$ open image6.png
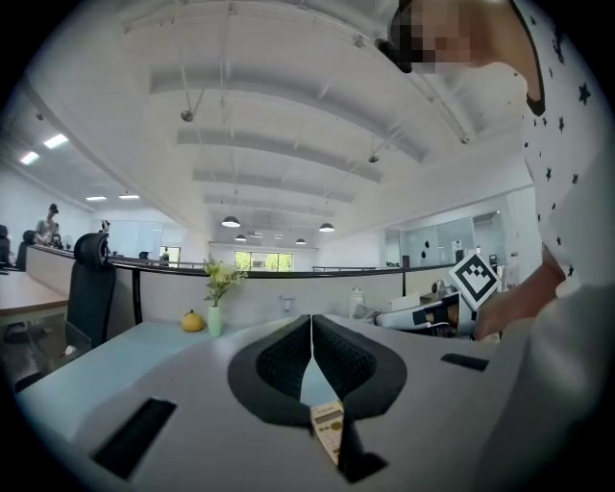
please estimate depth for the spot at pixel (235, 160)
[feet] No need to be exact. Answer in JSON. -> {"estimate_ft": 11}
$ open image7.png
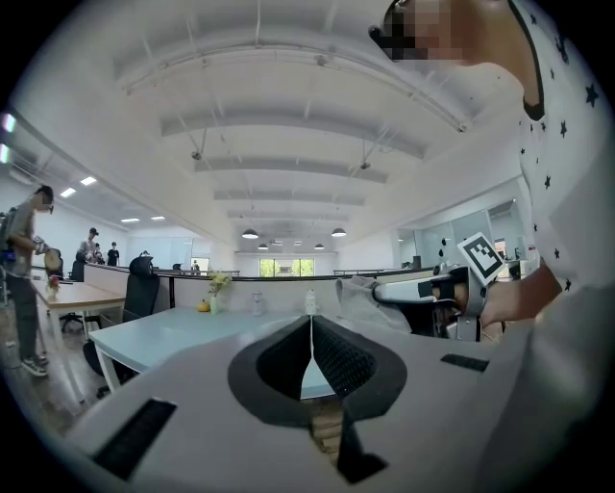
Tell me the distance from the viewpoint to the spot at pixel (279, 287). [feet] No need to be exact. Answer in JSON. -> {"estimate_ft": 4}
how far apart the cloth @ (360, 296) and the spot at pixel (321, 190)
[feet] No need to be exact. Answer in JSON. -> {"estimate_ft": 16}
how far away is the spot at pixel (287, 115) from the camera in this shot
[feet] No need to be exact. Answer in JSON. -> {"estimate_ft": 7}
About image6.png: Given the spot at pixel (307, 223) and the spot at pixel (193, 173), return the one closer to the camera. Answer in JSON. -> {"estimate": "spot at pixel (193, 173)"}
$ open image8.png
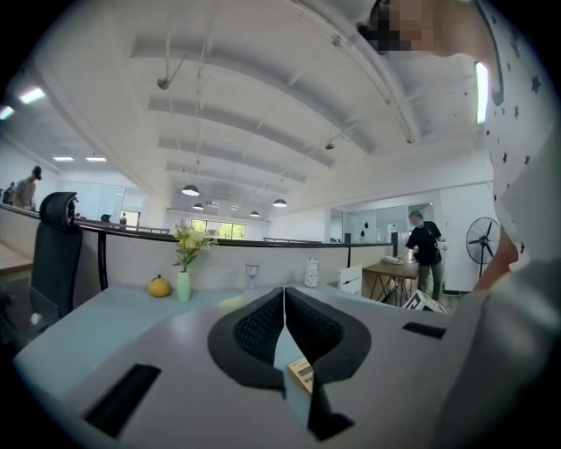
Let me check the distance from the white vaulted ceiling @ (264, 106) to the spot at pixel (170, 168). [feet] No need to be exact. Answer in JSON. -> {"estimate_ft": 13}
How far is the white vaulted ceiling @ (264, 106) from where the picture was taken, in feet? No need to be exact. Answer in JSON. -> {"estimate_ft": 8}
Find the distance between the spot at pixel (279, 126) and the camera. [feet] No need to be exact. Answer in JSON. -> {"estimate_ft": 10}
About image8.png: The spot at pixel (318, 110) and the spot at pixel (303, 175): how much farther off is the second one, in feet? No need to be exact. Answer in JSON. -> {"estimate_ft": 10}
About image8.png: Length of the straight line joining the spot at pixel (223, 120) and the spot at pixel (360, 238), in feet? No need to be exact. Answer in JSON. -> {"estimate_ft": 19}
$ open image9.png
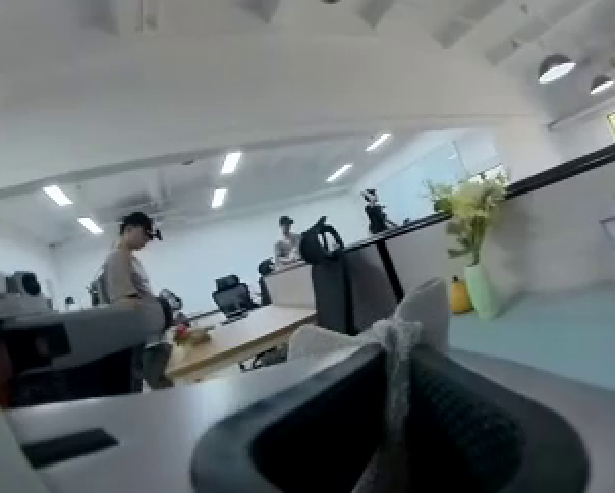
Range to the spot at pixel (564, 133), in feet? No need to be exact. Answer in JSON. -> {"estimate_ft": 14}
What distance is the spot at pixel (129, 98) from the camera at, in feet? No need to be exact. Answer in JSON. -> {"estimate_ft": 8}
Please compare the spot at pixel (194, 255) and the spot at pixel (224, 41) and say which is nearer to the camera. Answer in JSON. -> {"estimate": "spot at pixel (224, 41)"}
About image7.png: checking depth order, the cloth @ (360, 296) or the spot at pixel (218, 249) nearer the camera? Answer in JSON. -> {"estimate": "cloth @ (360, 296)"}
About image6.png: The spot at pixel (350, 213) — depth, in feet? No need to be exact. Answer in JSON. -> {"estimate_ft": 18}
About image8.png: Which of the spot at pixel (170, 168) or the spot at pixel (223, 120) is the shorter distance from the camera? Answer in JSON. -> {"estimate": "spot at pixel (223, 120)"}
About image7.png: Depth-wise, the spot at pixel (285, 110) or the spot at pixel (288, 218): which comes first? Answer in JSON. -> {"estimate": "spot at pixel (285, 110)"}
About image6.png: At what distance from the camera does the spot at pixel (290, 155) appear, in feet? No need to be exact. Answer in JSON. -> {"estimate_ft": 10}
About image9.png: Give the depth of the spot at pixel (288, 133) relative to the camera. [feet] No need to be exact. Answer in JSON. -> {"estimate_ft": 9}
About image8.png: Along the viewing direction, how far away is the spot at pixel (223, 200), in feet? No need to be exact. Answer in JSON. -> {"estimate_ft": 19}
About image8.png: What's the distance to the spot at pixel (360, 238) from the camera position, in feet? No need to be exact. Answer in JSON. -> {"estimate_ft": 16}
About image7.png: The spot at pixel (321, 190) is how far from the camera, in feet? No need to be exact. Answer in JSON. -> {"estimate_ft": 16}
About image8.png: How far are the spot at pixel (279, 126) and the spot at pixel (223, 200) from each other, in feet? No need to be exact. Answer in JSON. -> {"estimate_ft": 13}
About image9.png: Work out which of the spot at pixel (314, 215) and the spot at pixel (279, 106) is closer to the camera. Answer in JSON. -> {"estimate": "spot at pixel (279, 106)"}
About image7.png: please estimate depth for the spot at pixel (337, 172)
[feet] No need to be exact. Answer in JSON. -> {"estimate_ft": 12}
